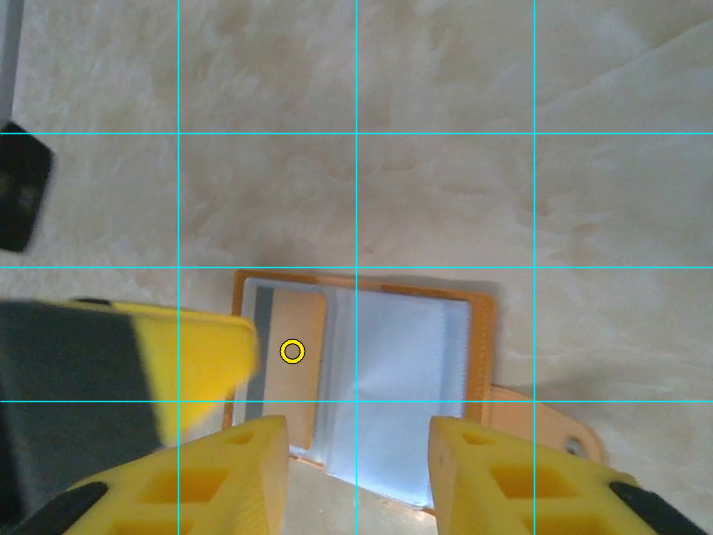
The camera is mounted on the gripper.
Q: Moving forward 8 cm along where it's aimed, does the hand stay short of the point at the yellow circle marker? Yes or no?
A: yes
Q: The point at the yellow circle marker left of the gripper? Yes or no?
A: yes
